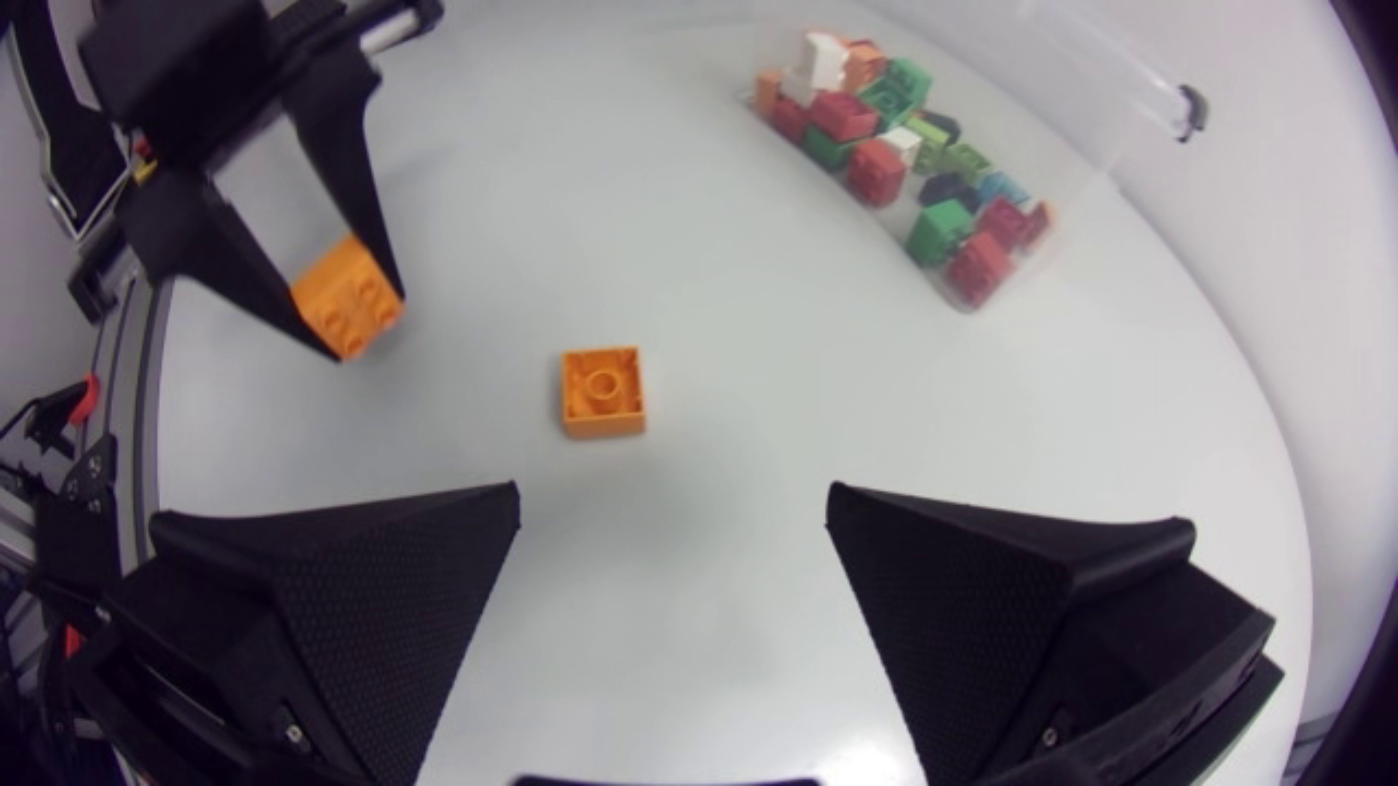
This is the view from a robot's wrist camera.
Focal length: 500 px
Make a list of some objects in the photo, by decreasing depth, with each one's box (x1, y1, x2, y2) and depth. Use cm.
red toy brick: [771, 96, 808, 146], 30.9 cm
green toy brick: [804, 124, 863, 170], 29.9 cm
white toy brick: [780, 70, 817, 109], 28.5 cm
red toy brick: [848, 140, 907, 207], 26.6 cm
red toy brick: [810, 92, 878, 144], 26.4 cm
white toy brick: [797, 33, 848, 90], 25.0 cm
green toy brick: [907, 199, 974, 269], 23.8 cm
white toy brick: [878, 127, 922, 168], 23.2 cm
red toy brick: [946, 231, 1014, 308], 22.6 cm
green toy brick: [904, 118, 950, 175], 21.1 cm
green toy brick: [858, 59, 931, 133], 20.9 cm
green toy brick: [939, 142, 994, 188], 20.0 cm
red toy brick: [976, 196, 1029, 251], 19.6 cm
light blue toy brick: [979, 172, 1031, 207], 18.9 cm
clear plastic container: [743, 0, 1197, 310], 18.7 cm

